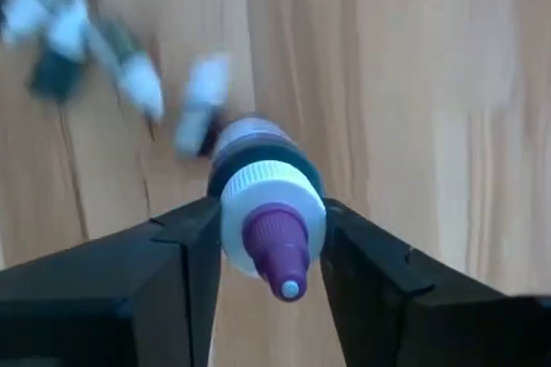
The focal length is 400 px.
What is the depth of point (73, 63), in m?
0.18
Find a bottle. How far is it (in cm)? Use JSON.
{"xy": [125, 60], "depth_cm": 17.8}
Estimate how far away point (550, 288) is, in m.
0.20
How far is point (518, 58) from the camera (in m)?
0.19
